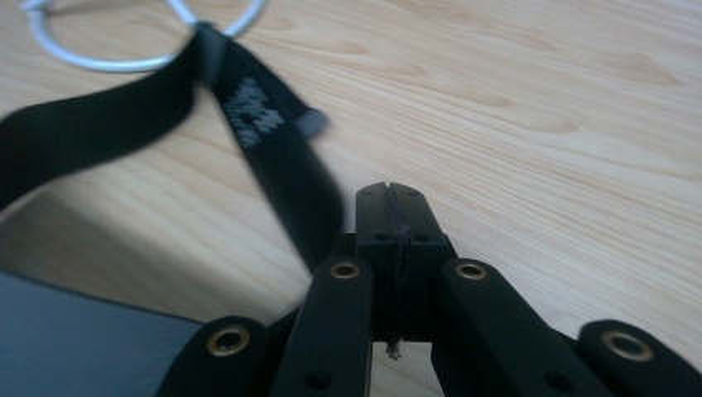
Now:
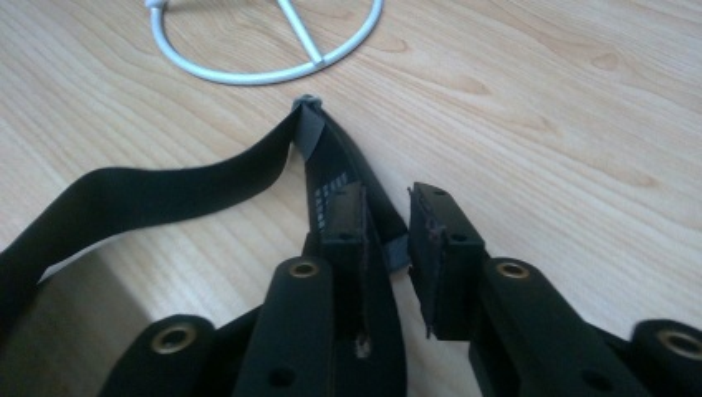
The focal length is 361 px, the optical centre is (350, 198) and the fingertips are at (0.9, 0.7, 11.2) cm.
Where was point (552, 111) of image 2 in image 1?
[421, 59]
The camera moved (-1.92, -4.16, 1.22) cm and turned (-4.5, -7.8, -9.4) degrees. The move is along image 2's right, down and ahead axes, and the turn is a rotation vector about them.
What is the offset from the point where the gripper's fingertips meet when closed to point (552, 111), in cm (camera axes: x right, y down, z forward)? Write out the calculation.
In image 1: (421, 59)
Lens distortion: small
With the camera's turn undone = (421, 59) rotated by (4.5, 7.8, 9.4) degrees = (503, 38)
Parallax in y = 38 − 111 = -73 px
Pixels from centre = 38 − 198 = -160 px
Depth = (focal length × move down − pixels from centre × move ahead) / parallax = (361 × (-4.16) − (-160) × 1.22) / (-73) = (-1501.76 − (-195.2)) / (-73) = -1306.56 / (-73) = 17.9 cm
Right of the camera = (x − centre x) × depth / focal length = (552 − 350) × 17.9 / 361 = 10.0 cm
Down from the camera = (y − centre y) × depth / focal length = (111 − 198) × 17.9 / 361 = -4.3 cm
Offset = (right, down, depth) − fingertips = (10.0, -4.3, 17.9) − (0.9, 0.7, 11.2) = (9.1, -5.0, 6.7) cm
Would the fingertips close on that exact spot? no
